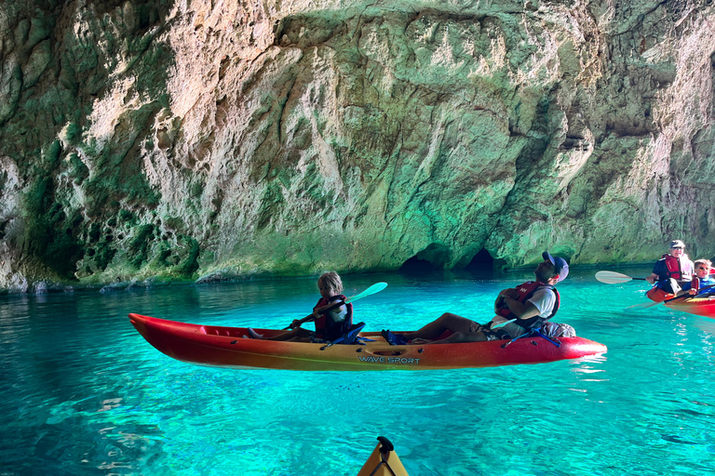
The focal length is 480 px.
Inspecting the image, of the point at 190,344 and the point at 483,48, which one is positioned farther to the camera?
the point at 483,48

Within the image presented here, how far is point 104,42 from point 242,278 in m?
7.50

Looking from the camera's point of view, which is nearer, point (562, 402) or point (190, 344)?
point (562, 402)

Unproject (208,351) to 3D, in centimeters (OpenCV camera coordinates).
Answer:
(-160, 122, 512)

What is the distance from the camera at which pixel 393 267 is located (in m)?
17.9

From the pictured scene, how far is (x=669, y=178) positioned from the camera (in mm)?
17922

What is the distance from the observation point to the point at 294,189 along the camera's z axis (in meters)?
13.8

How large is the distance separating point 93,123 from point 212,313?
5484 mm

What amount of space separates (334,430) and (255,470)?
74 centimetres

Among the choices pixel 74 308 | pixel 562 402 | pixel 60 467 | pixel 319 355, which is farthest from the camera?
pixel 74 308

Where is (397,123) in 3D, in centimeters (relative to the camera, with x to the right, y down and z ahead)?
(127, -359, 1498)

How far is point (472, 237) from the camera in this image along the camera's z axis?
17312mm

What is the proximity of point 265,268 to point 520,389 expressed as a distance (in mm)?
11497

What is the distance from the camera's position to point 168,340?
5117mm

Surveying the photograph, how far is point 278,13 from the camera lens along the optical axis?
11.9m

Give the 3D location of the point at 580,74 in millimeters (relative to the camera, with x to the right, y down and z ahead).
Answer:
(7366, -5398, 15836)

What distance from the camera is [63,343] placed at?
21.2ft

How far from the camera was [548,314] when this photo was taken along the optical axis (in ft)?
17.2

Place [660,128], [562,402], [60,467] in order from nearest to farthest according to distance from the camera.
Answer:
[60,467] < [562,402] < [660,128]

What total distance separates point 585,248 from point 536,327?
45.8 feet

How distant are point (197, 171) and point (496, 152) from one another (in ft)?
31.0

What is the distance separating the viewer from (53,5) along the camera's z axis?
10984mm

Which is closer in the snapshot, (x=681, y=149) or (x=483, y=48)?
(x=483, y=48)
